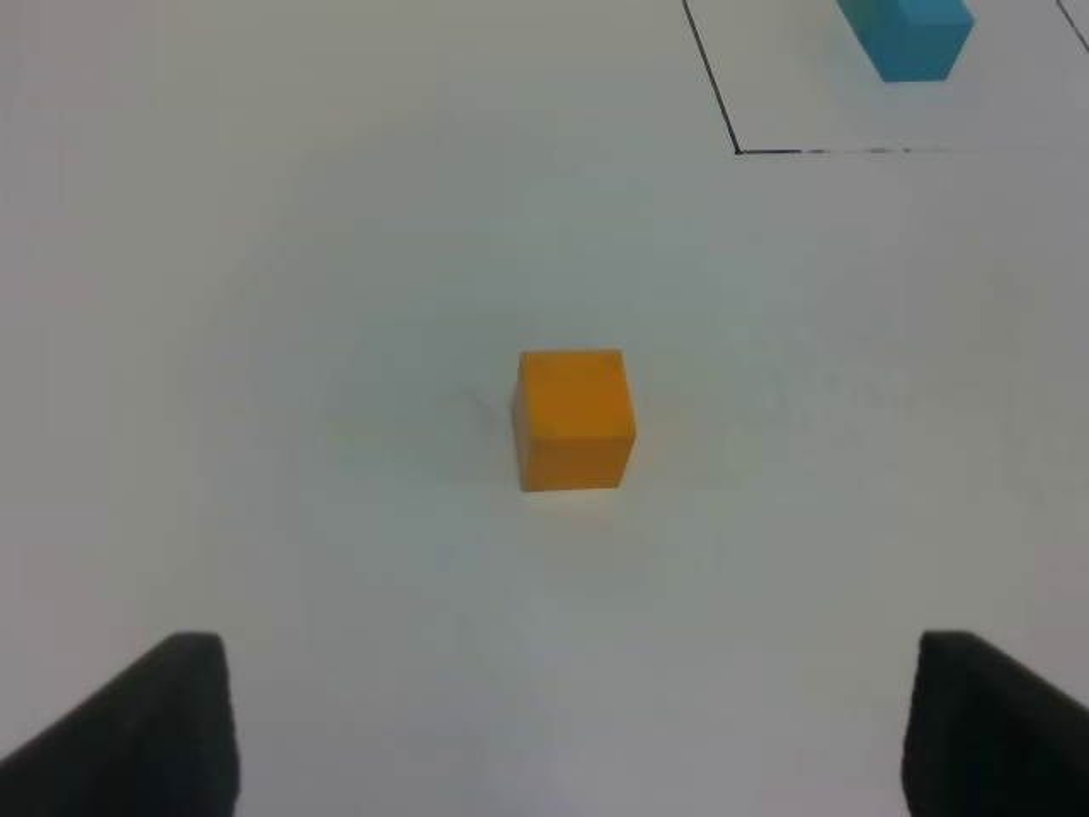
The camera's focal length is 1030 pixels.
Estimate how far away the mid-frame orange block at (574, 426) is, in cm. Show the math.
Physical span: about 5.2 cm
Endpoints: (573, 352), (576, 489)
Span in the image = sqrt((576 - 573)^2 + (489 - 352)^2) = 137 px
Depth = focal length * physical span / span in the image = 1030 * 5.2 / 137 = 39.1 cm
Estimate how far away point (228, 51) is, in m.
0.540
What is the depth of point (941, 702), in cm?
11.4
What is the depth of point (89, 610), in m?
0.341
